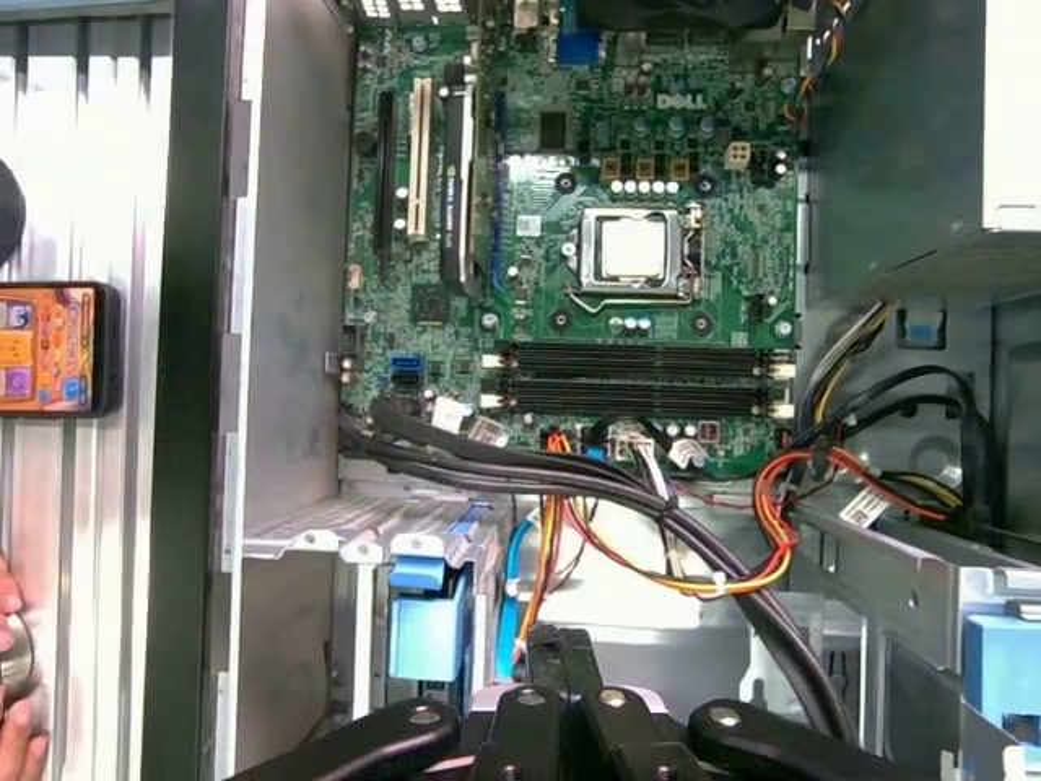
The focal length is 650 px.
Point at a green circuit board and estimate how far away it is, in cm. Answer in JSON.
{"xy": [591, 122], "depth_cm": 35.2}
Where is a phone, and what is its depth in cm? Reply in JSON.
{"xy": [59, 326], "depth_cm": 37.3}
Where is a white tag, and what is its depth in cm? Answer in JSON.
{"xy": [869, 505], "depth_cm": 30.1}
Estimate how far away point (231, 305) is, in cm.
20.7
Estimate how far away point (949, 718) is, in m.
0.197
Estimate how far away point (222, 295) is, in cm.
20.4
